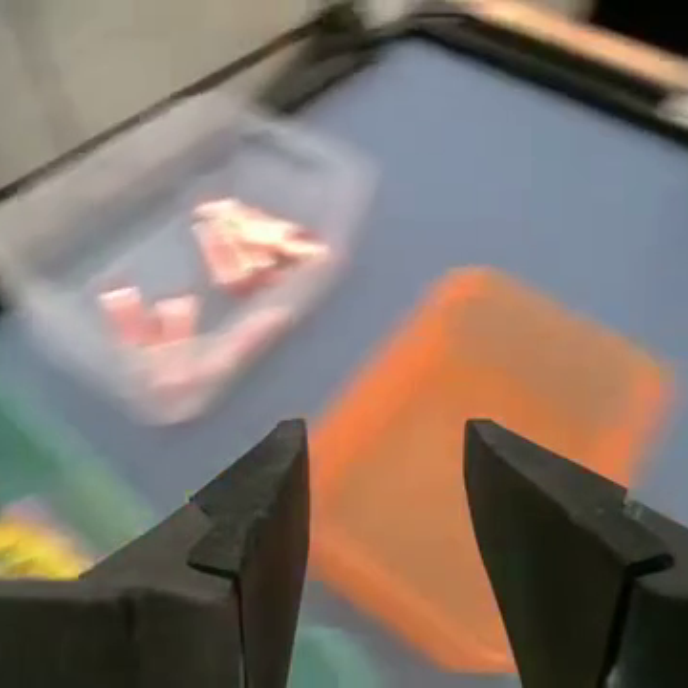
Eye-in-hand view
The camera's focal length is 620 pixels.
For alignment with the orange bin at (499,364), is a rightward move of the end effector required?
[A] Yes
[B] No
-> [A]
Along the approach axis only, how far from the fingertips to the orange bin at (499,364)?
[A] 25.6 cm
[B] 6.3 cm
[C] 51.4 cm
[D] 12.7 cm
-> [A]
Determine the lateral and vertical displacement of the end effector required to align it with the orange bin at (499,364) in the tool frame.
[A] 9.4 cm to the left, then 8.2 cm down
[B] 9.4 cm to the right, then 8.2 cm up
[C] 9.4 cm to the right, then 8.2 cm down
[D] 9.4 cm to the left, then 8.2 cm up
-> [C]
